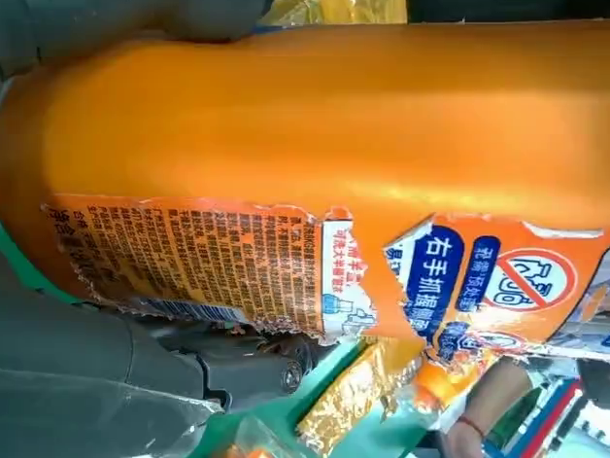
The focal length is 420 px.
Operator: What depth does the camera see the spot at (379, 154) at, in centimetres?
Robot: 8.3 centimetres
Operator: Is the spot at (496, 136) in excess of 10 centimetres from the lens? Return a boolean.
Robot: false
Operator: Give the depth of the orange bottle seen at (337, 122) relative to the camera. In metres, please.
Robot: 0.085 metres
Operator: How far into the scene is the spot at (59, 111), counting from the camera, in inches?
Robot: 3.6 inches
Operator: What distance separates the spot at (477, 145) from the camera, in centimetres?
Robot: 8.1 centimetres
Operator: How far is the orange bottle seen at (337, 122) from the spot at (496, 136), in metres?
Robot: 0.029 metres
